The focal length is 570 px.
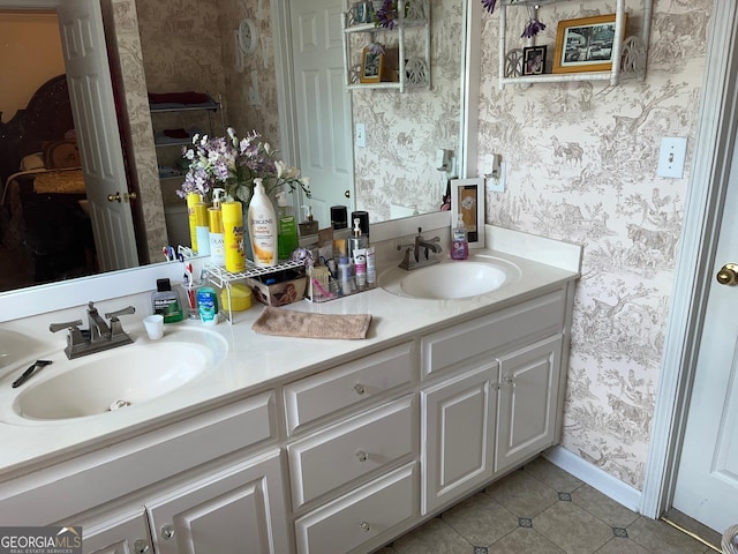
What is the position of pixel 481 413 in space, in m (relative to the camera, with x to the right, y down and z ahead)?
(0.38, 0.46, 1.93)

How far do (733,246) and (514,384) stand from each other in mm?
798

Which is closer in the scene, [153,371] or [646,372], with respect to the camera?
[153,371]

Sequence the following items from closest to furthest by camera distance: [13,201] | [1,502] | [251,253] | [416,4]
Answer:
[1,502]
[13,201]
[251,253]
[416,4]

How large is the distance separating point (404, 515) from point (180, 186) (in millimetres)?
1225

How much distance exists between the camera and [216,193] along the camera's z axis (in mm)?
1663

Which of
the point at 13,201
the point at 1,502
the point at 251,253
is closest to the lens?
the point at 1,502

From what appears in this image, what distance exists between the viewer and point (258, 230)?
5.44 ft

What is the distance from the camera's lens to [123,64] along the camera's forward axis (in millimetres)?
1559

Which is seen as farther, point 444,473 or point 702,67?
point 444,473

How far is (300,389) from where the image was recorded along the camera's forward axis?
1.44 meters

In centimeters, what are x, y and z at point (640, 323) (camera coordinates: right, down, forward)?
(91, 16, 192)

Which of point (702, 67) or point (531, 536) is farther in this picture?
point (531, 536)

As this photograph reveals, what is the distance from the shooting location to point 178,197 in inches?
67.0

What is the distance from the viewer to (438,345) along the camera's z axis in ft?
5.62

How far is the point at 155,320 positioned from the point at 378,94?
1155mm

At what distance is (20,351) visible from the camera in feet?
4.90

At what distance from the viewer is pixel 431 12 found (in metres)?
2.15

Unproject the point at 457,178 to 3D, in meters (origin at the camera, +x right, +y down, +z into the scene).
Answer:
(0.35, -0.39, 2.29)

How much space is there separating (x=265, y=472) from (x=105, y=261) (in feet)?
2.44

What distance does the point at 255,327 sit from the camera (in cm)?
160

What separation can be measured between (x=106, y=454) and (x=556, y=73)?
168 cm

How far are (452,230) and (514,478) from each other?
1.00 m
